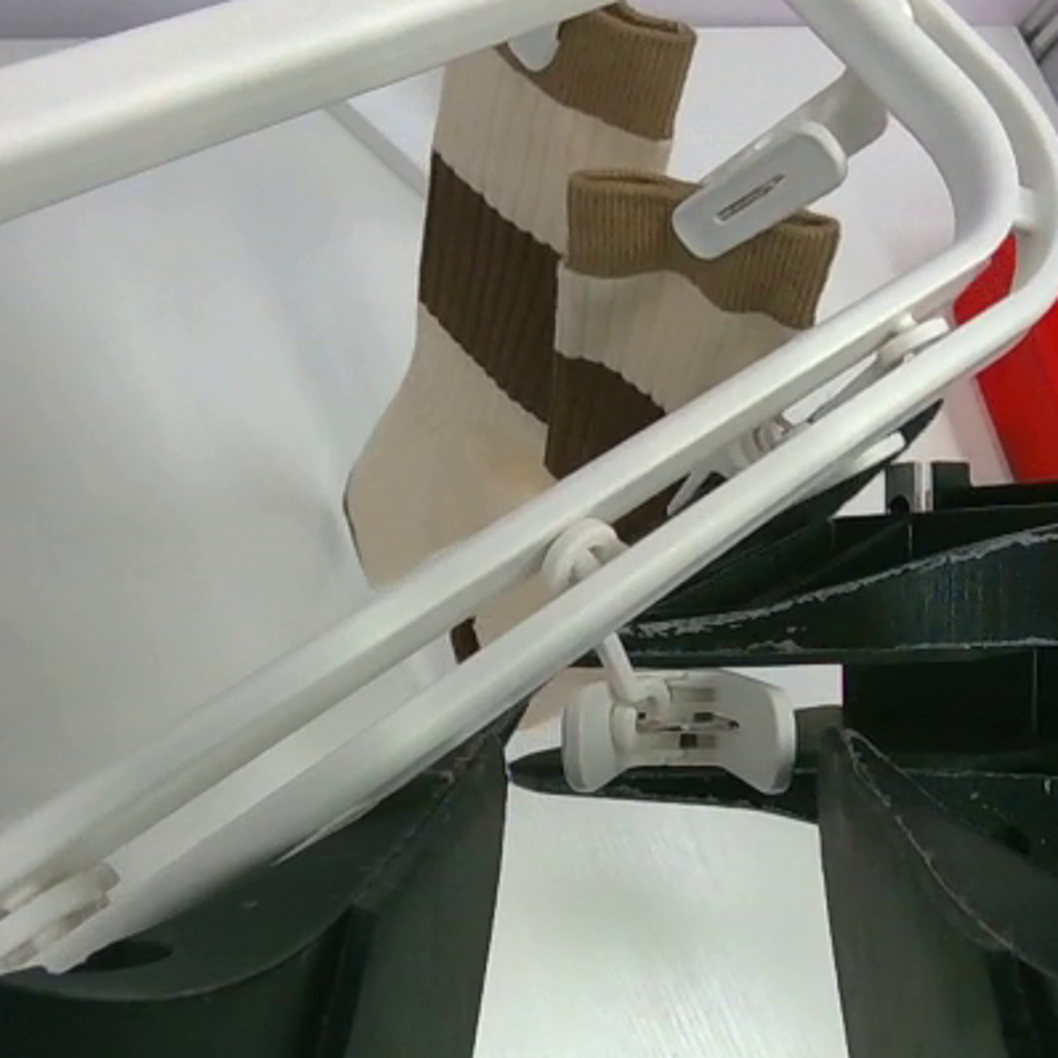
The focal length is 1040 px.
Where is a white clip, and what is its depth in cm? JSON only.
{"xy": [798, 163], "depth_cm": 19.6}
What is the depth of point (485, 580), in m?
0.13
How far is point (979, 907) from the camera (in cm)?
8.3
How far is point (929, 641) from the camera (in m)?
0.16
